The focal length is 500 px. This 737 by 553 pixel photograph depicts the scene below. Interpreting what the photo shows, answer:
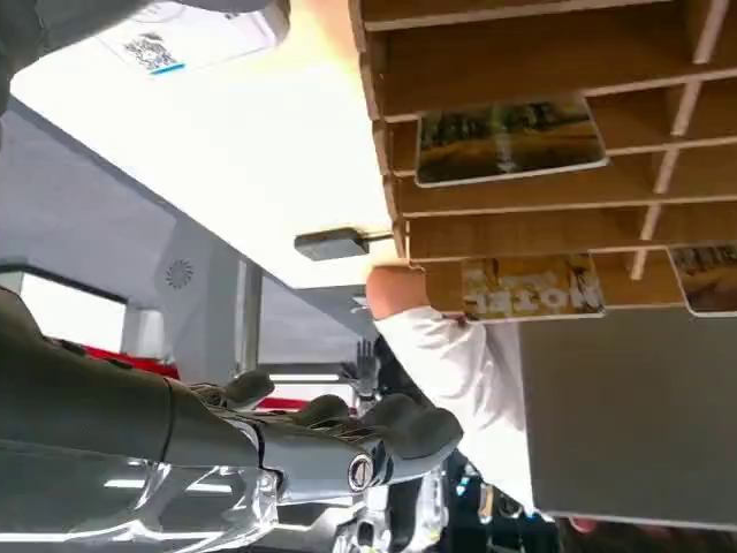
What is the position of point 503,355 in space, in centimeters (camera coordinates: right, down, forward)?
(17.5, 10.3, 66.4)

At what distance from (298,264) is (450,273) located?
1.248ft

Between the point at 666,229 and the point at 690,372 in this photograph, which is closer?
the point at 666,229

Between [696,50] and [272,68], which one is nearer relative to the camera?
[696,50]

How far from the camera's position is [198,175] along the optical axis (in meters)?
0.398

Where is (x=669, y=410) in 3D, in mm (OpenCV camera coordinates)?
(185, 83, 319)

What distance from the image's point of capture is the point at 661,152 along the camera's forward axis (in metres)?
0.188

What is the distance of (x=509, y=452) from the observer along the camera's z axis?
2.109ft

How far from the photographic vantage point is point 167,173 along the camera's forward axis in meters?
0.390

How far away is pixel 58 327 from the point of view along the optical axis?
2922mm

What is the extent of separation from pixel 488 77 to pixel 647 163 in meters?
0.076

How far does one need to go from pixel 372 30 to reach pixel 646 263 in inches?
6.44

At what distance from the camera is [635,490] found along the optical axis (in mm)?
299

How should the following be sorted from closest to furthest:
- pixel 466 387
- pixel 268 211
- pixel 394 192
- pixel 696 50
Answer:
pixel 696 50
pixel 394 192
pixel 268 211
pixel 466 387

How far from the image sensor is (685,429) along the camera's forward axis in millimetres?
312

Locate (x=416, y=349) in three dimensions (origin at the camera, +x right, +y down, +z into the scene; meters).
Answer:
(0.058, 0.091, 0.625)

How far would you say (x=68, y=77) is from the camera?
0.270m

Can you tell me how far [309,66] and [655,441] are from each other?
0.303 m

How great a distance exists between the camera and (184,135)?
1.111 feet

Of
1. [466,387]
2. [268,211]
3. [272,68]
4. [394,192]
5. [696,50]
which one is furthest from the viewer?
[466,387]

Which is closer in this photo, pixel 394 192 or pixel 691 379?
pixel 394 192

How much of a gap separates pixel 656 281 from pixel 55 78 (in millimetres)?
332

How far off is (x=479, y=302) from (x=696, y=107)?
0.103 m
